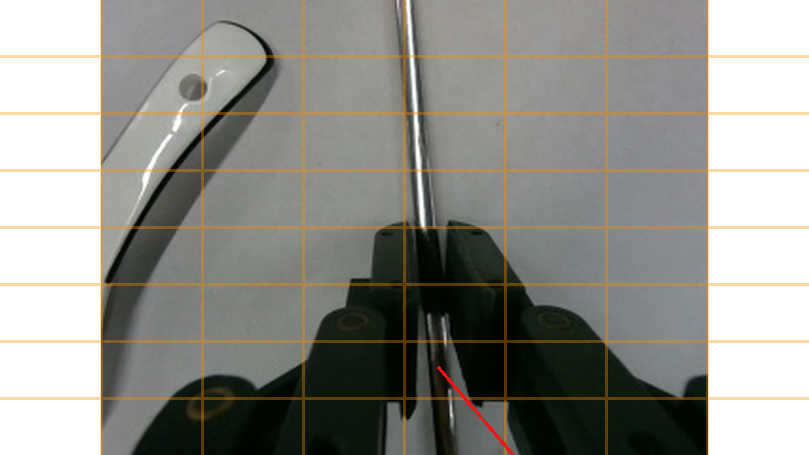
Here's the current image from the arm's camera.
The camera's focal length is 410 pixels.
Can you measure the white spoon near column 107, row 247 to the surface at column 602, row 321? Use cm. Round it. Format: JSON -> {"answer_cm": 13}
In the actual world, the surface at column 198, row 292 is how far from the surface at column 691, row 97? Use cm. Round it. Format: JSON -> {"answer_cm": 14}
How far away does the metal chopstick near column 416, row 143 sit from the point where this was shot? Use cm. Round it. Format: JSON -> {"answer_cm": 11}
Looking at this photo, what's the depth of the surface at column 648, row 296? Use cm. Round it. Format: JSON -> {"answer_cm": 11}
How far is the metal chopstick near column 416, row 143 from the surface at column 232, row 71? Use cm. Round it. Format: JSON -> {"answer_cm": 5}
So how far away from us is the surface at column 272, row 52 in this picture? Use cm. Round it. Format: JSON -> {"answer_cm": 10}
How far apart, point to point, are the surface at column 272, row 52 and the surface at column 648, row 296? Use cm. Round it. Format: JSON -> {"answer_cm": 12}
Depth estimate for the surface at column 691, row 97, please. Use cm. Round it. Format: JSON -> {"answer_cm": 11}
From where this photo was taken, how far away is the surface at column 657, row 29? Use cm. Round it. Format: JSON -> {"answer_cm": 11}
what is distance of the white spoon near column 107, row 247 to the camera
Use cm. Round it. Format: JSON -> {"answer_cm": 10}
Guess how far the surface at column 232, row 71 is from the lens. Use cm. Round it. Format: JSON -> {"answer_cm": 10}
